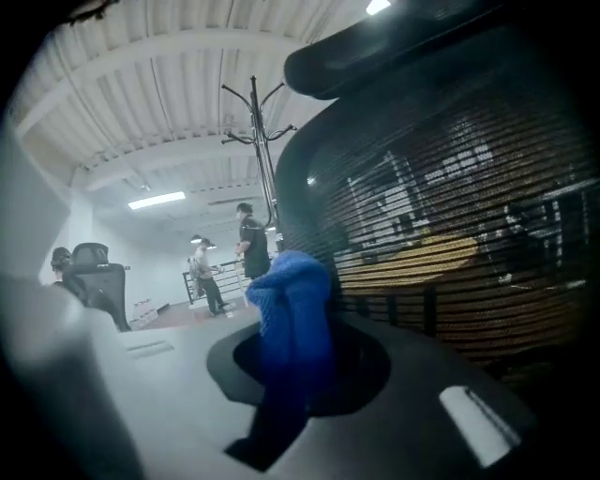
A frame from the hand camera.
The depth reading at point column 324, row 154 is 147mm.
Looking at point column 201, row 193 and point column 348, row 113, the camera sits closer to point column 348, row 113.
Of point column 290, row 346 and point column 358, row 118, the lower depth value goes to point column 290, row 346.
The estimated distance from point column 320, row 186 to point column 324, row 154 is 38mm.
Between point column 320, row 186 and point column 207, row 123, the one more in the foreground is point column 320, row 186.
